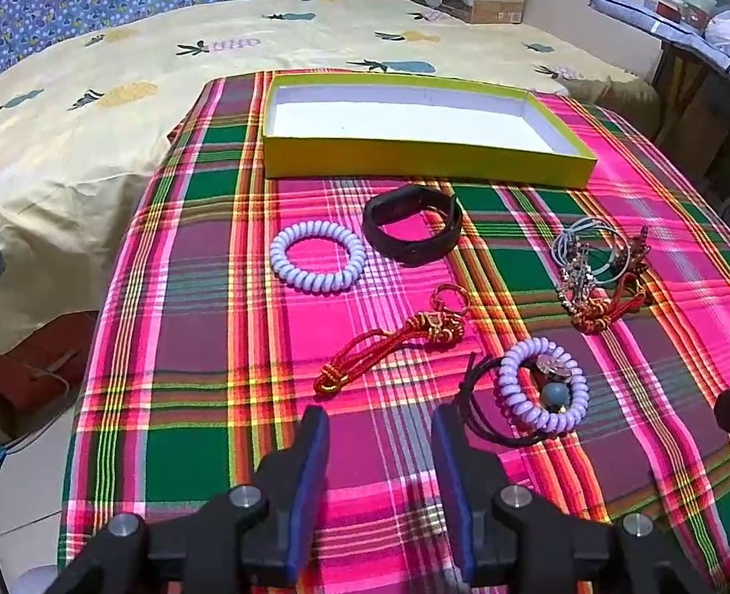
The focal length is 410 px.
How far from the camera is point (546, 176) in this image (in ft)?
1.037

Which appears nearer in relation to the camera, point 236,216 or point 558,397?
point 558,397

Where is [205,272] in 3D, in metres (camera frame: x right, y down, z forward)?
(-0.090, -0.014, 0.222)

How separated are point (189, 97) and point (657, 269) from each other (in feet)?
2.160

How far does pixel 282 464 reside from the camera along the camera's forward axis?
0.092 m

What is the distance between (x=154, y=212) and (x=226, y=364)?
13.8 cm

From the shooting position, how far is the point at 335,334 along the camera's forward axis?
204mm

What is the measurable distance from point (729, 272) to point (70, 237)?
74.1 cm

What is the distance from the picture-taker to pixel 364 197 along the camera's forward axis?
28.1 cm

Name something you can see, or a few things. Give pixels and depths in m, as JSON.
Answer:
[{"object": "yellow box", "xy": [425, 158], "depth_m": 0.292}, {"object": "plaid cloth", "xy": [384, 521], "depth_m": 0.144}]

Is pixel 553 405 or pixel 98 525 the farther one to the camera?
pixel 553 405

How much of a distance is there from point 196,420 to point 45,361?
656 millimetres

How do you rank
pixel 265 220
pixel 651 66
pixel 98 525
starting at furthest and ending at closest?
pixel 651 66 → pixel 265 220 → pixel 98 525

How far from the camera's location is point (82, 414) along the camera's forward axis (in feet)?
0.511

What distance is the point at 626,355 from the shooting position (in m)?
0.211

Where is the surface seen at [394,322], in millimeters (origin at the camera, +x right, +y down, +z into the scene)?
(15, 13, 212)

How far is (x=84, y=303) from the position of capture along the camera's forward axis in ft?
1.624

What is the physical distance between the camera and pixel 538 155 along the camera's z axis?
0.982ft
